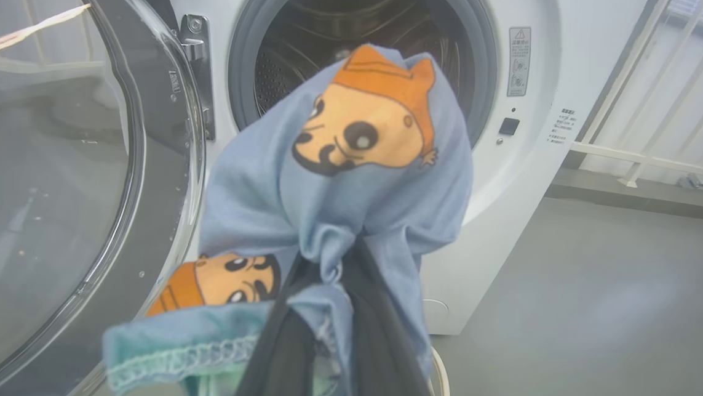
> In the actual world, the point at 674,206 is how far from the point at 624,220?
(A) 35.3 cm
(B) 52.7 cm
A
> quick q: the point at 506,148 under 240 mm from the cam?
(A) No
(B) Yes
A
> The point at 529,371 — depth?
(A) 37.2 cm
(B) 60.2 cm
B
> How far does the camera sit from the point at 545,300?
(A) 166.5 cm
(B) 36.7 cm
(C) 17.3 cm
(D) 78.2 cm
D
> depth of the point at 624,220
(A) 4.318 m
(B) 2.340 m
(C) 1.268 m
C
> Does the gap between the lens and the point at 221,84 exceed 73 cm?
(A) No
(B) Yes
A
